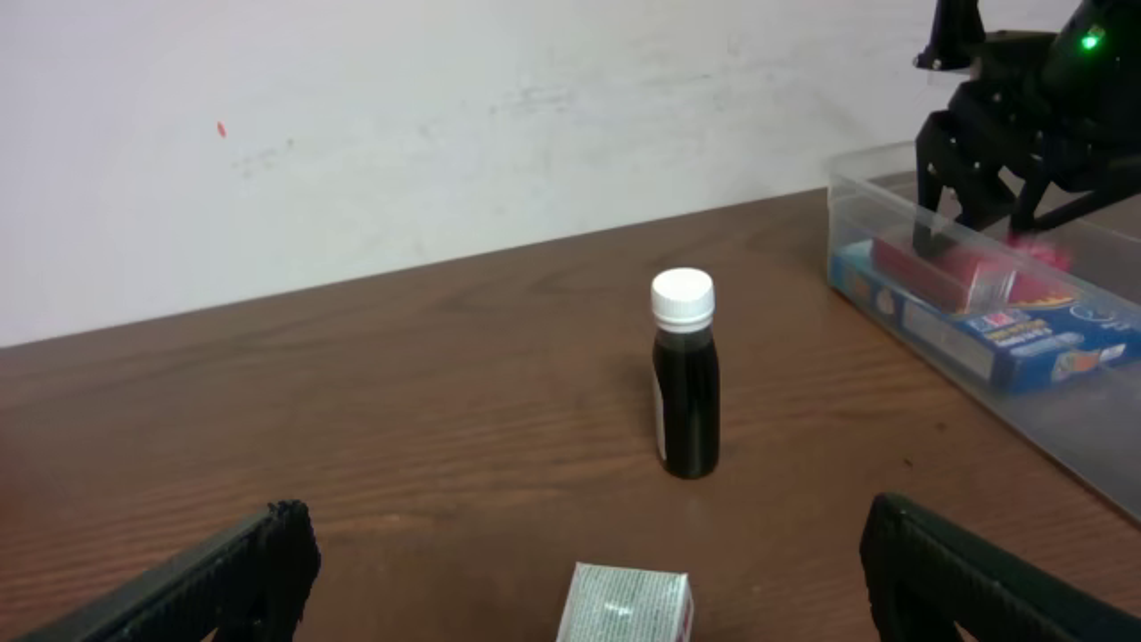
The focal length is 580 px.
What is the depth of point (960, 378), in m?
0.347
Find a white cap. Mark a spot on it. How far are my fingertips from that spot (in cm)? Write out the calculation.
Where the fingertips would meet: pixel (569, 527), depth ≈ 9.5 cm
White cap: pixel (683, 286), depth ≈ 27.6 cm
Ahead = object depth − fingertip depth = 27.6 − 9.5 = 18.1 cm
Right of the fingertips ≈ 5.3 cm
Down from the fingertips ≈ -5.1 cm
Distance = √(ahead² + right² + down²) = √(18.1² + 5.3² + (-5.1)²) = 19.5 cm
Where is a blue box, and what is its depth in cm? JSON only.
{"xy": [1027, 346], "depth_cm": 29.2}
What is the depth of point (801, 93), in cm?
59.2
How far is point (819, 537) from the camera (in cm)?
27.9
